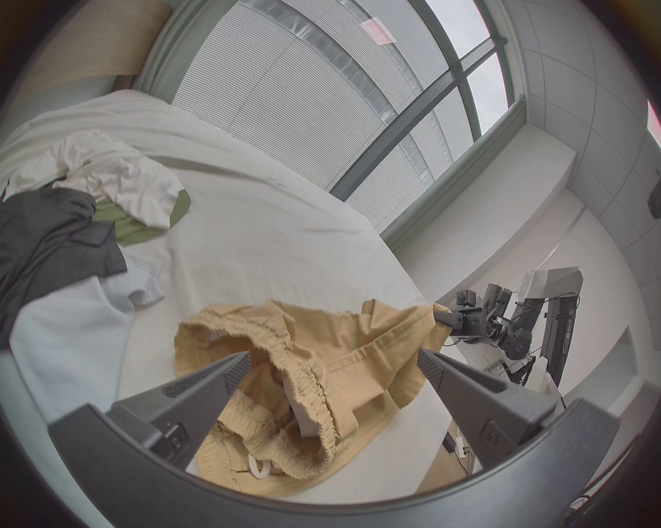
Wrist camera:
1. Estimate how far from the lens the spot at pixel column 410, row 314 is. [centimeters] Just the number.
24.8
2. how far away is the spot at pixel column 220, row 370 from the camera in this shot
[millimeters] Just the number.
63
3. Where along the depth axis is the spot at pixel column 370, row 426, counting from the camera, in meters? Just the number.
0.216
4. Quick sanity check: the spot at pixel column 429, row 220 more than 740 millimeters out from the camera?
Yes
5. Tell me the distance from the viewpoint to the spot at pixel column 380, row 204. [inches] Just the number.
64.1
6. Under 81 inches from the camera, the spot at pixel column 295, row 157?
Yes
